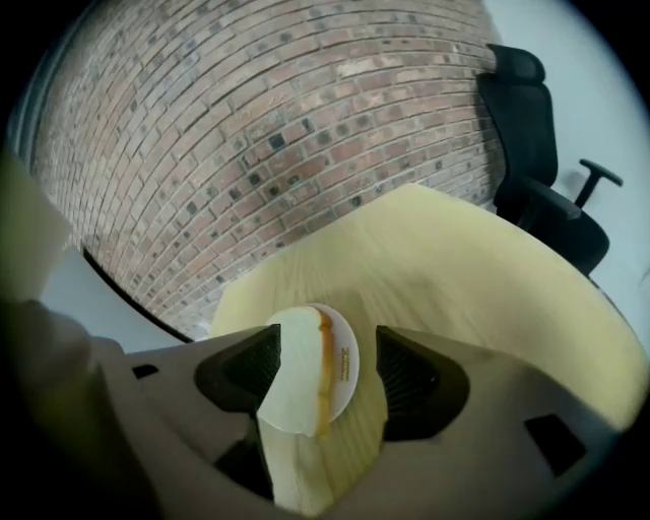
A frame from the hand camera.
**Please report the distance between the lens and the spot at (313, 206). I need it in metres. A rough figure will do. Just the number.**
0.54

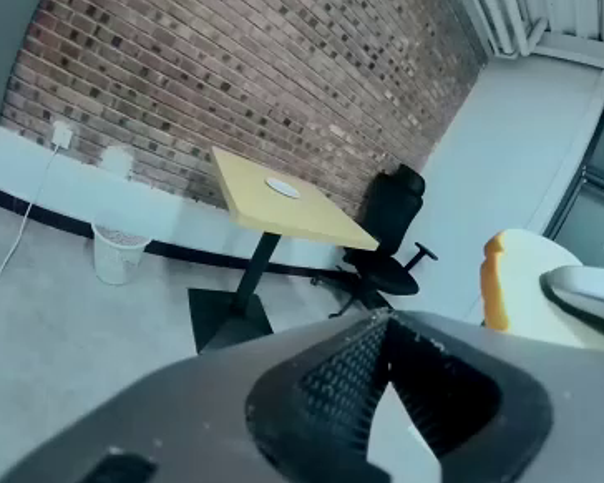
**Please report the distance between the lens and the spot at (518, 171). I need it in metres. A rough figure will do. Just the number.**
1.37

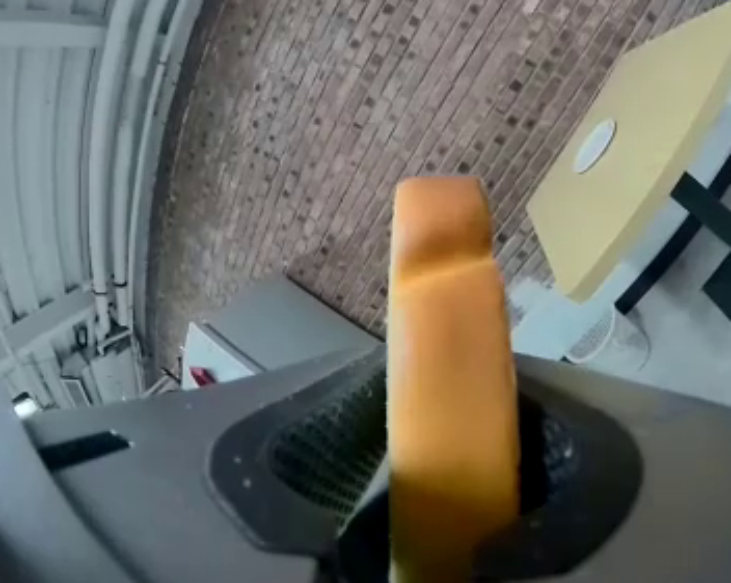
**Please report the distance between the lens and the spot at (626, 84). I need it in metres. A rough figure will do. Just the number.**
0.51

